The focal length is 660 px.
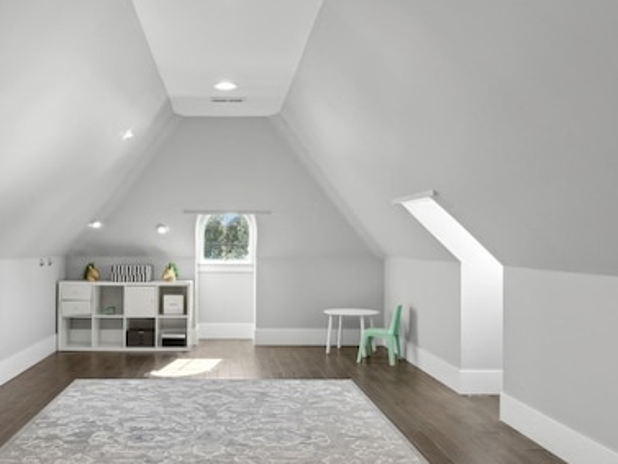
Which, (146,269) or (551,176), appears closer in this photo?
(551,176)

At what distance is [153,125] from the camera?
668 centimetres

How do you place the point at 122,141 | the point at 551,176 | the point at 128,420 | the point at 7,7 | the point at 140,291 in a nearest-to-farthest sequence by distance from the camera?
the point at 7,7 < the point at 551,176 < the point at 128,420 < the point at 122,141 < the point at 140,291

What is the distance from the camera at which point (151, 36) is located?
178 inches

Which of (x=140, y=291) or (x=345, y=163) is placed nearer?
(x=345, y=163)

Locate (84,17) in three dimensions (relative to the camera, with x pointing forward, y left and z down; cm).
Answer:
(341, 119, -114)

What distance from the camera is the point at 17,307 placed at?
610cm

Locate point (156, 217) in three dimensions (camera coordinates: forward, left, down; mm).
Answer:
(8108, 1913, -187)

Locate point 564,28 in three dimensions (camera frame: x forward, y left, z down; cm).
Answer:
(236, -84, -68)

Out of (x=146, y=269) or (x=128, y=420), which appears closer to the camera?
(x=128, y=420)

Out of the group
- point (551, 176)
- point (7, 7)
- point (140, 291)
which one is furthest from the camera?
point (140, 291)

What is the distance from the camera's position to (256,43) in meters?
4.75

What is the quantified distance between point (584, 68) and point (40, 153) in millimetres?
3486

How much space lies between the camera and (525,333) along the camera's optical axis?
15.3 ft

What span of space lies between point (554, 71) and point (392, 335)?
493 centimetres

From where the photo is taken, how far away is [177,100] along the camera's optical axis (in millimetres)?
6555

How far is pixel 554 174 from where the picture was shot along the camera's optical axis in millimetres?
3230

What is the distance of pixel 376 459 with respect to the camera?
12.5 ft

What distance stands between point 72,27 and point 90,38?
0.32 metres

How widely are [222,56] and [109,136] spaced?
1256 mm

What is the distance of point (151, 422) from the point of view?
4470 millimetres

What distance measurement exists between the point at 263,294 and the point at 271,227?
33.9 inches

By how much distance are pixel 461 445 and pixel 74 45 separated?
334cm
